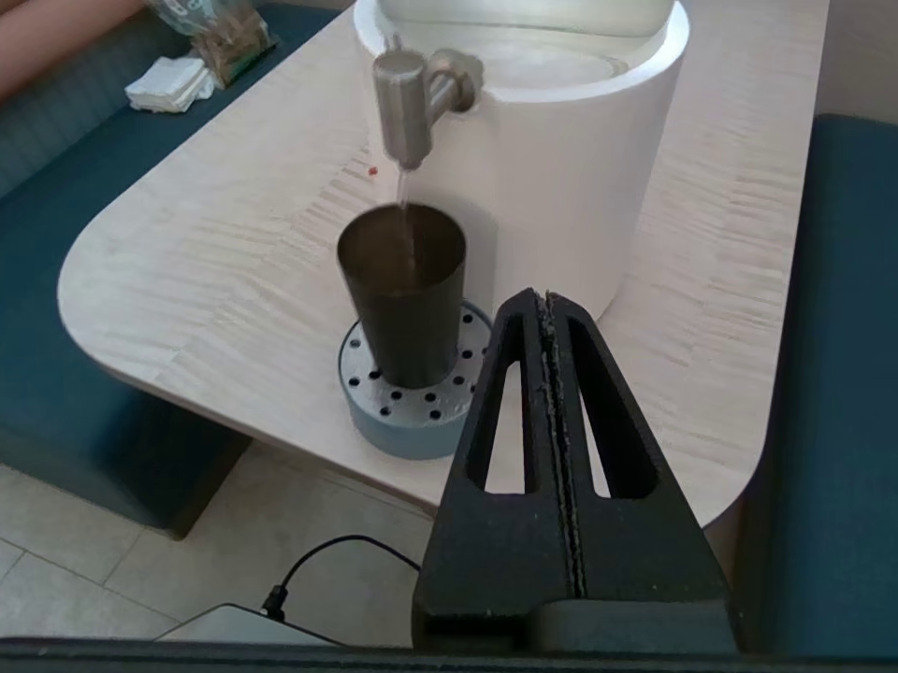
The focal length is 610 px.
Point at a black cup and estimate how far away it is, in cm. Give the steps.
Pixel: (401, 249)
Endpoints: (402, 210), (402, 387)
Size in pixels = 387 - 210 = 177 px
Physical size: about 12.2 cm
Depth = focal length * physical size / size in pixels = 610 * 12.2 / 177 = 42.0 cm
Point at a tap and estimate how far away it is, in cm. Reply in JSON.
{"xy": [405, 87], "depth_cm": 27.7}
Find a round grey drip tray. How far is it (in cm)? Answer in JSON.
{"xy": [410, 419], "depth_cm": 41.7}
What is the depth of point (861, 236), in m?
1.03
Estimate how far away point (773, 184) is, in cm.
64.7
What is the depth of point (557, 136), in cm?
33.8
